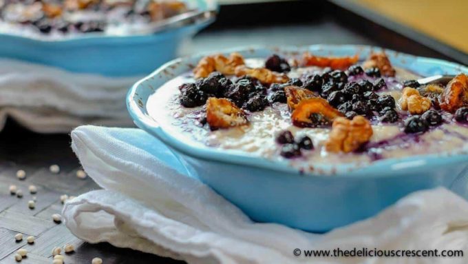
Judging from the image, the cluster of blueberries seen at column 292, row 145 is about 16 millimeters long.
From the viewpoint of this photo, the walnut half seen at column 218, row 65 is 560 millimeters away.
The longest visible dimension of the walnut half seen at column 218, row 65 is 27 millimeters.
